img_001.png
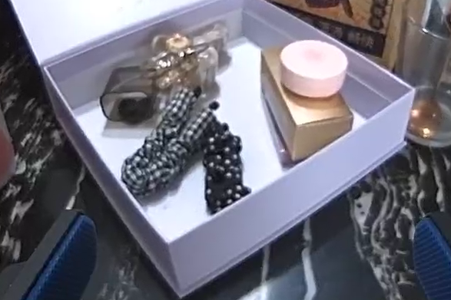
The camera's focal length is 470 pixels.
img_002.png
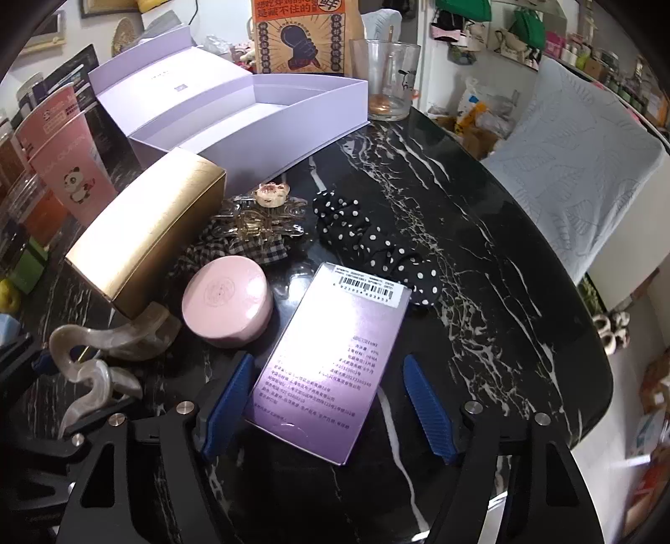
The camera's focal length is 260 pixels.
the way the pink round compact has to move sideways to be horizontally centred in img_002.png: right.
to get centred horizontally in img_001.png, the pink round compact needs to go left.
